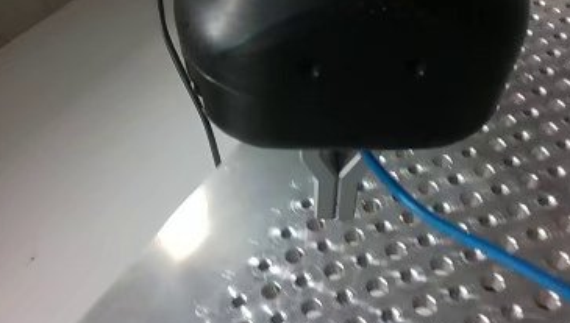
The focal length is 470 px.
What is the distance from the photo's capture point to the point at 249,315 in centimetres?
19.6

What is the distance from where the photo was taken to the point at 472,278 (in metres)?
0.188

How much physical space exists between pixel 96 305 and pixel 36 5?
244.4 centimetres

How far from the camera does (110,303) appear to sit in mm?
214

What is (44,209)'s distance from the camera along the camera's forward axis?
1.320 m

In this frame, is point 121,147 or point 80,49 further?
point 80,49

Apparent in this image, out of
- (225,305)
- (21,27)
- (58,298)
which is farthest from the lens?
(21,27)

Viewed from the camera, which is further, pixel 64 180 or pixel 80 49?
pixel 80 49

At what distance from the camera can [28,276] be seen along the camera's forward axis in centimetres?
115.8

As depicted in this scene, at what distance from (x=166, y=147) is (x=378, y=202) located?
123.4 cm

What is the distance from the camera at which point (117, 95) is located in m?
1.662

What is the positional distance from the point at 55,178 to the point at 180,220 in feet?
4.320

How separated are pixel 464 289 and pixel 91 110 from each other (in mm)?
1631

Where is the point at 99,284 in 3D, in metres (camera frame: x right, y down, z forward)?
(-0.425, 0.283, 1.091)

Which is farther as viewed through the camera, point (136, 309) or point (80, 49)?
point (80, 49)

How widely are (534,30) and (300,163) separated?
0.180 meters

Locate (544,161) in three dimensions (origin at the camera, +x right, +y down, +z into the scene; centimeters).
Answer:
(12.4, 0.0, 22.4)

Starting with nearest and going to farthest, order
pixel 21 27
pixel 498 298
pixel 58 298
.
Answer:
pixel 498 298
pixel 58 298
pixel 21 27

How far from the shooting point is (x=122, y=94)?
1.662m

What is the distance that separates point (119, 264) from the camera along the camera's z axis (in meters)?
1.118

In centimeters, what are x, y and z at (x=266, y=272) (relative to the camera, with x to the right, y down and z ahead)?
(-0.8, 4.9, 21.0)

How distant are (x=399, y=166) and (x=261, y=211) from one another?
0.241ft

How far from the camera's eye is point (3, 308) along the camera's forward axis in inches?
43.61
